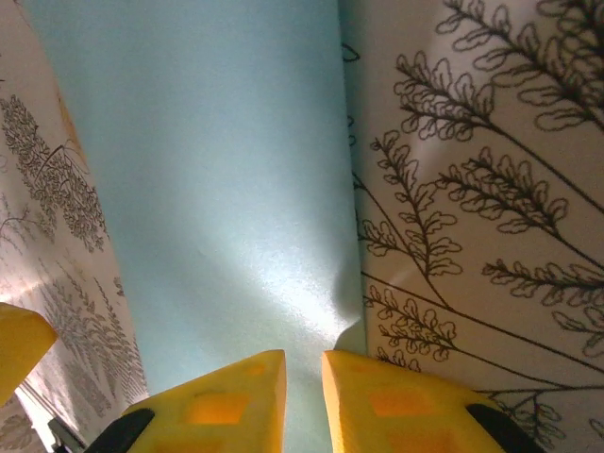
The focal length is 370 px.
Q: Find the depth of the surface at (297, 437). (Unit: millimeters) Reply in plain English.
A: The depth is 114 millimetres.
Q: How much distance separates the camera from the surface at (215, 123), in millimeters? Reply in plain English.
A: 82 millimetres or so.
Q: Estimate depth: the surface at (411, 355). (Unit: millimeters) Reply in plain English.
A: Somewhere near 75 millimetres.
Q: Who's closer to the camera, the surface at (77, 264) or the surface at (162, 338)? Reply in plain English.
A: the surface at (162, 338)
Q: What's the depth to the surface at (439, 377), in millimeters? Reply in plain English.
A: It's 73 millimetres away.
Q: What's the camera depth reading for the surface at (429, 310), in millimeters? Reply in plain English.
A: I'd say 69 millimetres.
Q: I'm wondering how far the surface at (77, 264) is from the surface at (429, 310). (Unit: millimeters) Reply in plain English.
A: Around 172 millimetres.
